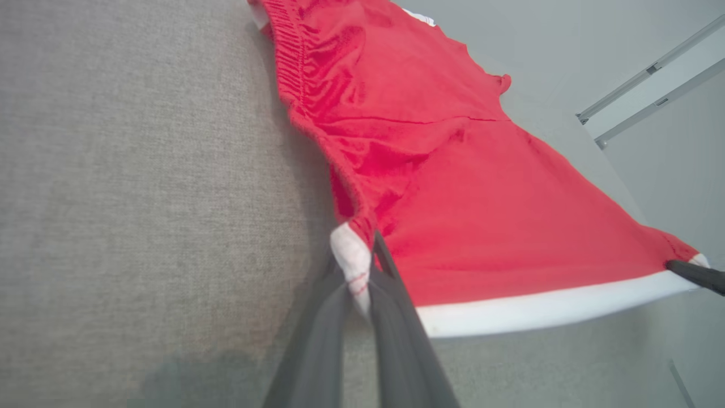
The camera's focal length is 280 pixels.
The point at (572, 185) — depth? Its depth is about 25.6 centimetres.
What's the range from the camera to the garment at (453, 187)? It's roughly 18.8 centimetres from the lens.
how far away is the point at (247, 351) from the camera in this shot 10.9 centimetres.
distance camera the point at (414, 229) Close to 15.1 centimetres.
